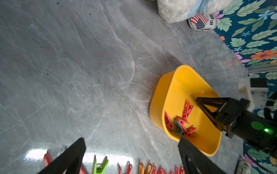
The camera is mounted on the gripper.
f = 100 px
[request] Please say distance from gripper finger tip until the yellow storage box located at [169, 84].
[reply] approximately 14.6cm
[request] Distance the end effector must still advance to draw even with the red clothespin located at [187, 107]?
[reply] approximately 18.7cm
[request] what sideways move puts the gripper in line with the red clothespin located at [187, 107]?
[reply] right by 17.0cm
